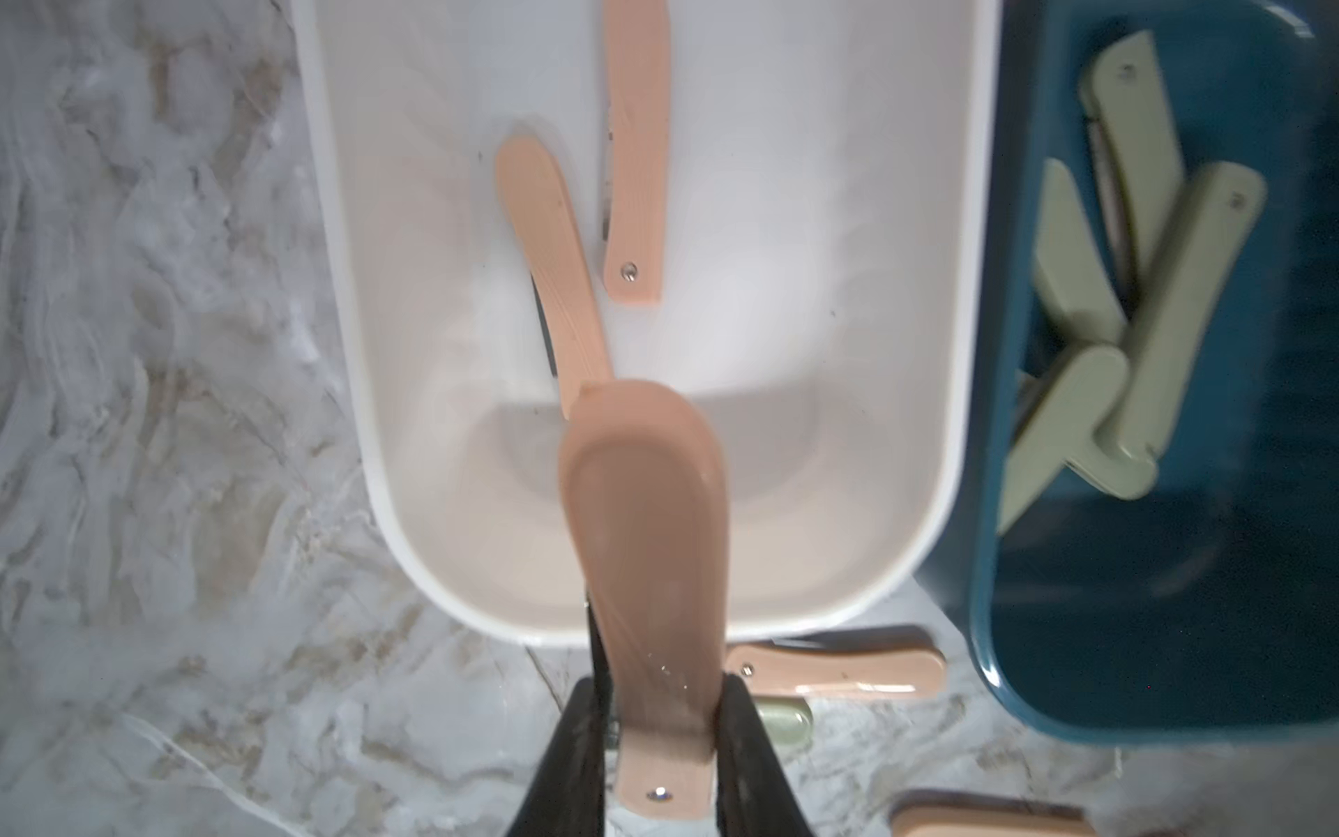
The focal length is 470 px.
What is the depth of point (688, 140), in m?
0.166
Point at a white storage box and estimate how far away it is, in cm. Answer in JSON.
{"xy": [811, 329], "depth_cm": 17.7}
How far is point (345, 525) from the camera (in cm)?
19.3
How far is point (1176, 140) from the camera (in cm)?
16.2
